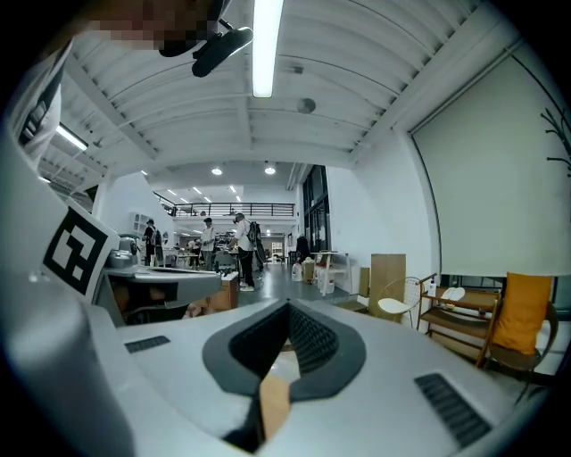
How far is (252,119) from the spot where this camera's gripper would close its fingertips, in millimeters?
2251

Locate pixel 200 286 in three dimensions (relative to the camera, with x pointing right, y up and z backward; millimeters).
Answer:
(-98, -63, -128)

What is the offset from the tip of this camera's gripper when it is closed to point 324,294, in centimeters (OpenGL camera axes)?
(64.4, -105.7, -208.5)

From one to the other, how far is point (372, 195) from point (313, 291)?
2.026 meters

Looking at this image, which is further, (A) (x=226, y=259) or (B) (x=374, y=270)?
(A) (x=226, y=259)

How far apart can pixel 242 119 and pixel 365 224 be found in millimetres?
2455

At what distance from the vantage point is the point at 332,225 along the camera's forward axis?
3.371 metres

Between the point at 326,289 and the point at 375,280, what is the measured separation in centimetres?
83.1

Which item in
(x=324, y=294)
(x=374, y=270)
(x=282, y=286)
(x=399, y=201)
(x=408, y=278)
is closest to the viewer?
(x=408, y=278)

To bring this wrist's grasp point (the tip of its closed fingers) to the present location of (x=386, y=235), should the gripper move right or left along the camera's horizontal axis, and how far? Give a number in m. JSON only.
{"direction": "right", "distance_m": 1.409}

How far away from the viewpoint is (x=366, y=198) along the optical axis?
2.090m

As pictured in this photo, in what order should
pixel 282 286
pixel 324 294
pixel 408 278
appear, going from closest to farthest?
pixel 408 278 → pixel 324 294 → pixel 282 286

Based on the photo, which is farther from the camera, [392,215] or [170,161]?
[170,161]

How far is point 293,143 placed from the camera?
2.117 meters

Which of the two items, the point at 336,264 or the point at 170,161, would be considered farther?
the point at 336,264

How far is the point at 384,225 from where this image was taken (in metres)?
1.714

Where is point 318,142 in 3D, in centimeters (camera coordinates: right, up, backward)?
(54.4, 155.5, -208.3)

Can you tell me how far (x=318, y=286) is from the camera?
8.758ft

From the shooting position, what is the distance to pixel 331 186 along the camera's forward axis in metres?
3.371

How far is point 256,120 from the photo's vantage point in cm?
159.6

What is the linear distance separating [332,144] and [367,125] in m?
0.679

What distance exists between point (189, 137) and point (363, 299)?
3.914m

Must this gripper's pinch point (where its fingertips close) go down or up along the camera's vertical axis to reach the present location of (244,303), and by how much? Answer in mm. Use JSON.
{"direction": "down", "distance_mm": 1050}

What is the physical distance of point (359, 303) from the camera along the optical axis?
1.904 meters

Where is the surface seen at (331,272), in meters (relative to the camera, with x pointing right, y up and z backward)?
(0.731, -0.704, -2.148)

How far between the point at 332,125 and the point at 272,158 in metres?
1.123

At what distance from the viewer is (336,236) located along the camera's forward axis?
311.2 cm
